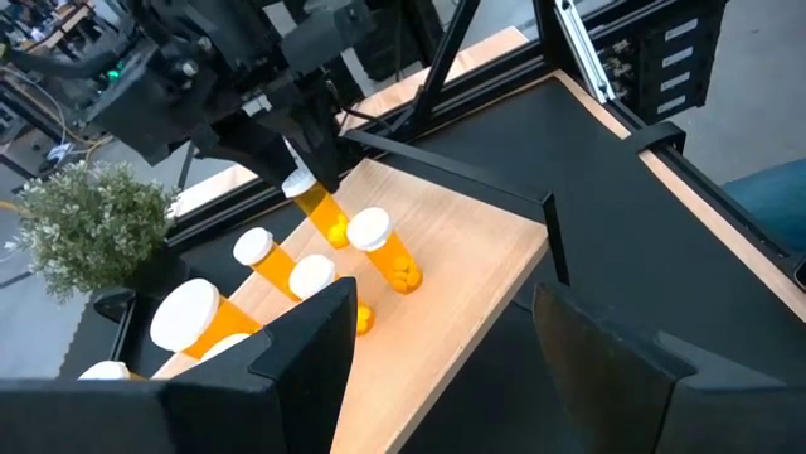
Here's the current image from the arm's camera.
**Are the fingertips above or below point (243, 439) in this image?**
above

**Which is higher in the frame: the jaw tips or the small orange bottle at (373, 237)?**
the small orange bottle at (373, 237)

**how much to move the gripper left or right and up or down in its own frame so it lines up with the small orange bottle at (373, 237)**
0.029 m left, then 0.025 m down

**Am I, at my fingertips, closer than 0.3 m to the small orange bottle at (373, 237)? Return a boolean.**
true

